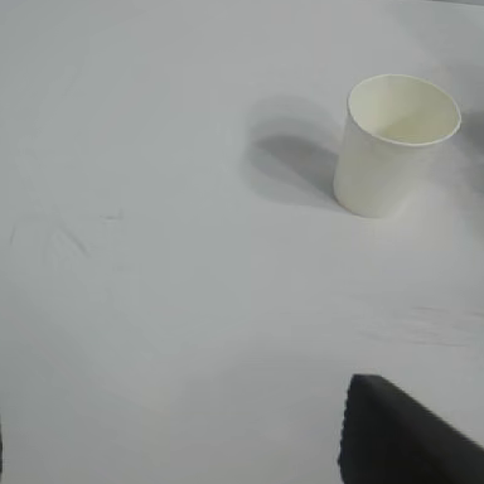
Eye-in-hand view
In this image, is the cup narrower than 10cm? (yes/no)
Yes.
The cup, length end to end? Reply in plain English.
Maybe 9.9cm.
